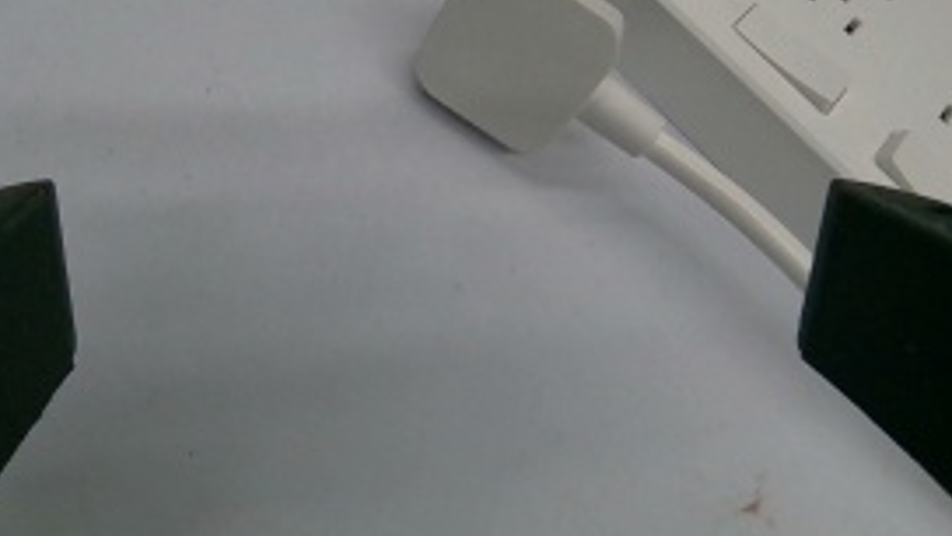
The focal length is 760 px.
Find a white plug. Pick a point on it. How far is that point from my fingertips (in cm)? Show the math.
Where the fingertips would meet: at (454, 243), depth ~ 11.2 cm
White plug: at (523, 50), depth ~ 15.8 cm
Forward = object depth - fingertip depth = 15.8 - 11.2 = 4.6 cm
Right of the fingertips ~ 1.9 cm
Down from the fingertips ~ -3.7 cm
Total distance = sqrt(forward**2 + right**2 + down**2) = sqrt(4.6**2 + 1.9**2 + (-3.7)**2) = 6.2 cm
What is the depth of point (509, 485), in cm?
14.4
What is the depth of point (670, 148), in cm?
16.2
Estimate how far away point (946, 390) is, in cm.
7.6
